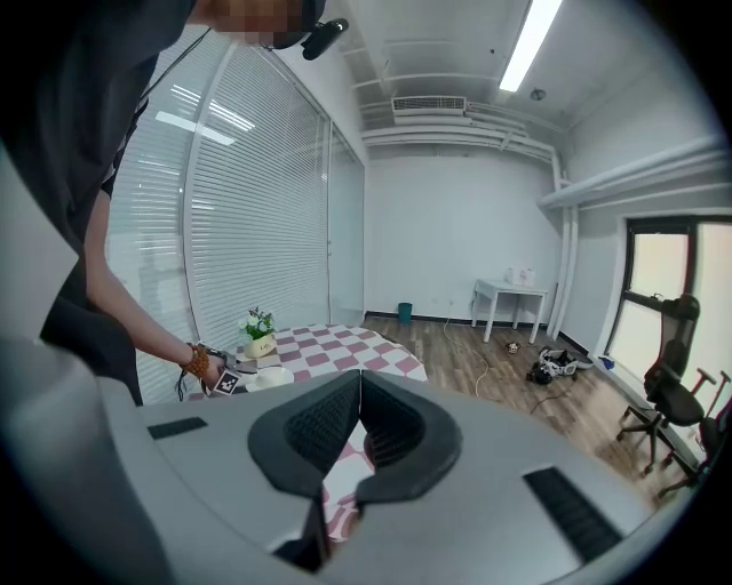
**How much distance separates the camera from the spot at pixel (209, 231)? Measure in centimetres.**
53.6

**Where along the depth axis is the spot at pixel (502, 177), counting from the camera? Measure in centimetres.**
199.8

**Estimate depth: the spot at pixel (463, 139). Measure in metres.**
1.791

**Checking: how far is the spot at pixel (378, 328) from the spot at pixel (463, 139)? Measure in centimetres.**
305.3

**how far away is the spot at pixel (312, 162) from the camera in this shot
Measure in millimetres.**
1131

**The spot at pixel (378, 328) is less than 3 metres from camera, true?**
yes

